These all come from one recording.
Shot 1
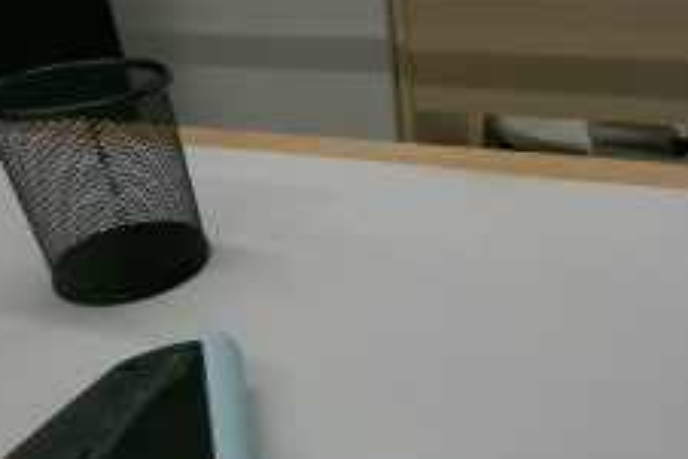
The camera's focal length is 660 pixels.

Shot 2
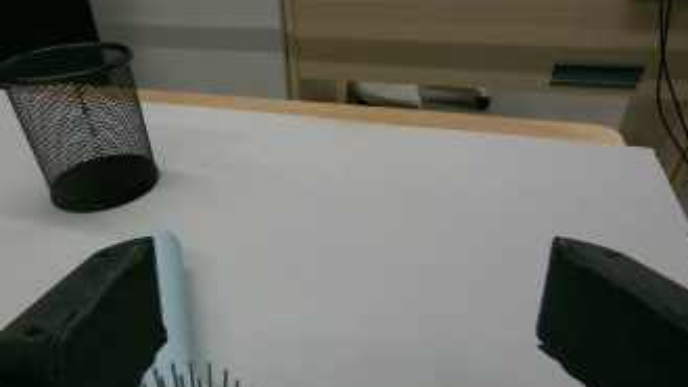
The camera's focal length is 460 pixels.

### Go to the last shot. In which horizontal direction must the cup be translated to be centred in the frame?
right

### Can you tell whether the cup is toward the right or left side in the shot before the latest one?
left

